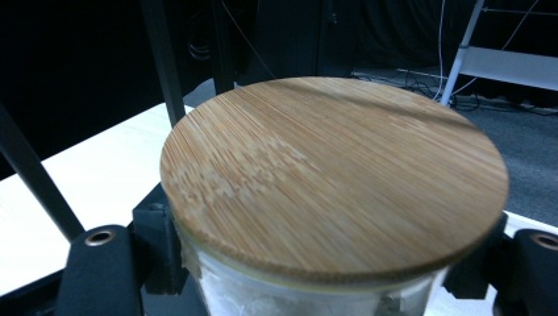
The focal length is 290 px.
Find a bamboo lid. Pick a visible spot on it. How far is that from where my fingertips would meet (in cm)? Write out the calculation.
Where the fingertips would meet: pixel (301, 174), depth ≈ 11.2 cm
Bamboo lid: pixel (332, 174), depth ≈ 7.2 cm
Ahead = object depth - fingertip depth = 7.2 - 11.2 = -4.0 cm
Right of the fingertips ≈ 0.5 cm
Down from the fingertips ≈ -0.2 cm
Total distance = √(ahead² + right² + down²) = √((-4.0)² + 0.5² + (-0.2)²) = 4.0 cm
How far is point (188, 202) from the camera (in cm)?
6.5
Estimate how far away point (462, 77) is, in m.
1.648
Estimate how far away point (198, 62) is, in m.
1.550
